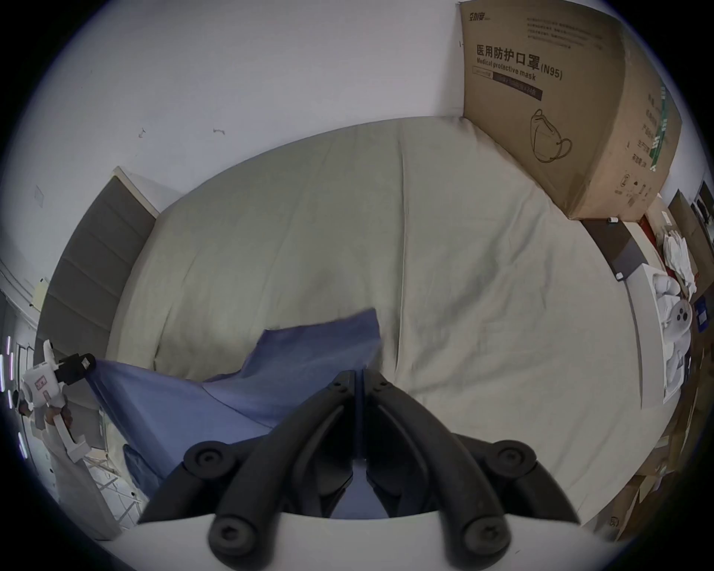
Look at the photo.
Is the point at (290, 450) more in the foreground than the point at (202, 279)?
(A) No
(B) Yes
(B) Yes

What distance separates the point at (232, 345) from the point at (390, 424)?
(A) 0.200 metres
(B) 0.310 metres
(B) 0.310 metres

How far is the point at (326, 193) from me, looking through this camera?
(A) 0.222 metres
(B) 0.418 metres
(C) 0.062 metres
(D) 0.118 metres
(B) 0.418 metres

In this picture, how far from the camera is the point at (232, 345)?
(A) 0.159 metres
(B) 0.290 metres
(B) 0.290 metres

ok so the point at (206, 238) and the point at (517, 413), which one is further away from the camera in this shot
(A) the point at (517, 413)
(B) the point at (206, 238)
(B) the point at (206, 238)

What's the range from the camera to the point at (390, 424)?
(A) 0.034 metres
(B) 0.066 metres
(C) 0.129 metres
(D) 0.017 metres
(B) 0.066 metres

